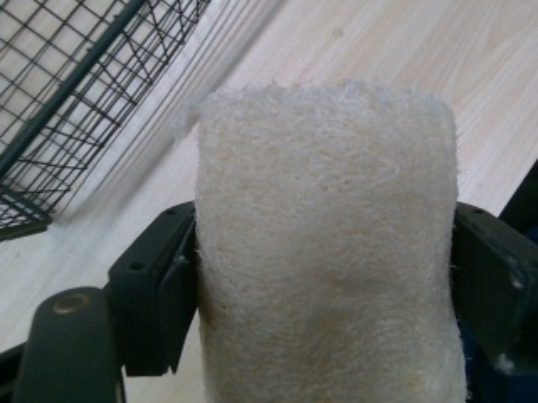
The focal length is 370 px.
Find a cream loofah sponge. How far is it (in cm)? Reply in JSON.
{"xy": [327, 183], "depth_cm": 7.0}
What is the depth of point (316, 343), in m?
0.074
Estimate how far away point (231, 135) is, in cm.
7.2
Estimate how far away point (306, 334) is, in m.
0.074
